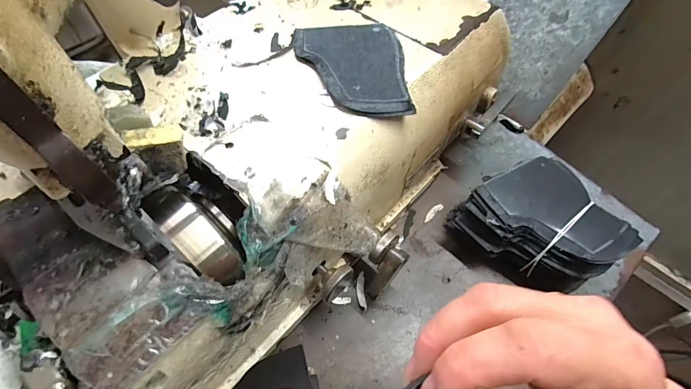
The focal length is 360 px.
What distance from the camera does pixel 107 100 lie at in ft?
0.945

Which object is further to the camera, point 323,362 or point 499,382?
point 323,362

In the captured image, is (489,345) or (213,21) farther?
(213,21)

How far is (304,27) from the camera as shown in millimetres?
351

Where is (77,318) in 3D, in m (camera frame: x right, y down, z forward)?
(-0.149, 0.069, 0.202)

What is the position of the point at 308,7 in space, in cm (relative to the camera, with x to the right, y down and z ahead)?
(-3.7, -18.9, 36.6)

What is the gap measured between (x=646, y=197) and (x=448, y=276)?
42.6 cm

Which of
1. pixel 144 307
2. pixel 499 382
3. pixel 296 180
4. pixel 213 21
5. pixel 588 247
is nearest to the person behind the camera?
pixel 499 382

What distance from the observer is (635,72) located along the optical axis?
1.590 feet

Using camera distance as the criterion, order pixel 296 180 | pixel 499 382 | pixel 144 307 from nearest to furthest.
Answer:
1. pixel 499 382
2. pixel 144 307
3. pixel 296 180

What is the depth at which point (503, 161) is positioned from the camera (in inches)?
17.13

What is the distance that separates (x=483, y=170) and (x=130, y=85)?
0.370 metres

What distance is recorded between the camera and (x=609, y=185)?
584 millimetres

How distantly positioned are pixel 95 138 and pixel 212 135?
106 millimetres

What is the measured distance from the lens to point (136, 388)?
209mm

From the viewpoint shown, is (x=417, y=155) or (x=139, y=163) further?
(x=417, y=155)

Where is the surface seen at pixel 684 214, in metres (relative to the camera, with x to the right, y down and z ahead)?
(0.520, 0.030, 0.557)

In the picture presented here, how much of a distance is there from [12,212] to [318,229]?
0.200 meters

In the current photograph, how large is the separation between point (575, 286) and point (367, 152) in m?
0.250

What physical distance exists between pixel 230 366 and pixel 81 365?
116 millimetres

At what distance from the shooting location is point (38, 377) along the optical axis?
20.0 centimetres

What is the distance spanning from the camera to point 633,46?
0.473m

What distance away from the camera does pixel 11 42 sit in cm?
12.6
